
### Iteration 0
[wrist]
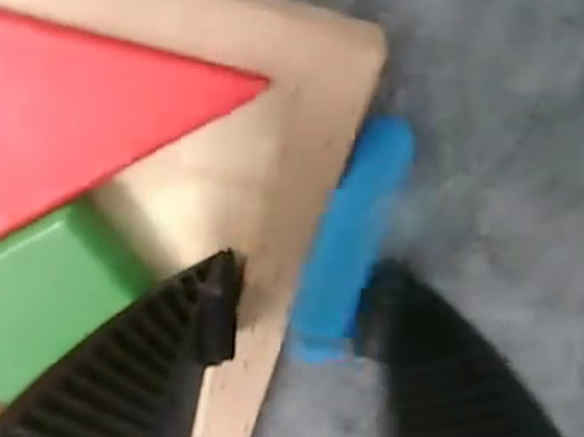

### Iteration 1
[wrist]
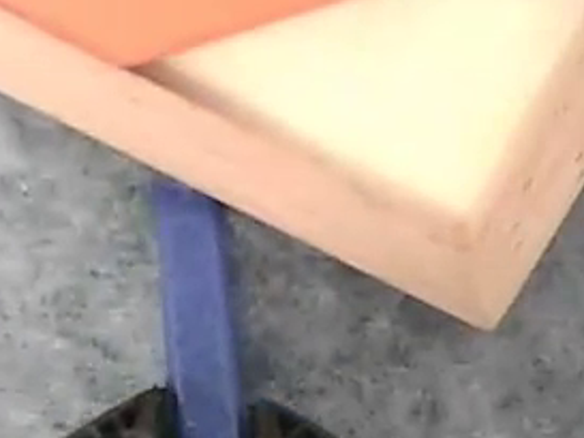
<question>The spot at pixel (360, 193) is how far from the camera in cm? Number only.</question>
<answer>13.6</answer>
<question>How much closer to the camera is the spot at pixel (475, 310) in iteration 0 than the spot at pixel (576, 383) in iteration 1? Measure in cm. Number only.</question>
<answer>2.0</answer>
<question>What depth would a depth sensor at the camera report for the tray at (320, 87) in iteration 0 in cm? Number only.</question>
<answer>10.1</answer>
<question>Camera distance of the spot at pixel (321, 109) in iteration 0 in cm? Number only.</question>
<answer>10.3</answer>
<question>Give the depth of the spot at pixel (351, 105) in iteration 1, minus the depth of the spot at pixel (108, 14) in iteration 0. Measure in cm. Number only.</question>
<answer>3.9</answer>
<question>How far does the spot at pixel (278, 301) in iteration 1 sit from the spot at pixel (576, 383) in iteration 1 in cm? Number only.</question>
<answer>4.7</answer>
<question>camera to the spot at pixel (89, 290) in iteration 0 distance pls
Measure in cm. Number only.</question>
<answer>11.4</answer>
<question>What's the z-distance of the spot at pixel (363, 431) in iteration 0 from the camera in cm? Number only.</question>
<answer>14.4</answer>
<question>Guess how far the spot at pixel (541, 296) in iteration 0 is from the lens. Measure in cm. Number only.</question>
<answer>12.7</answer>
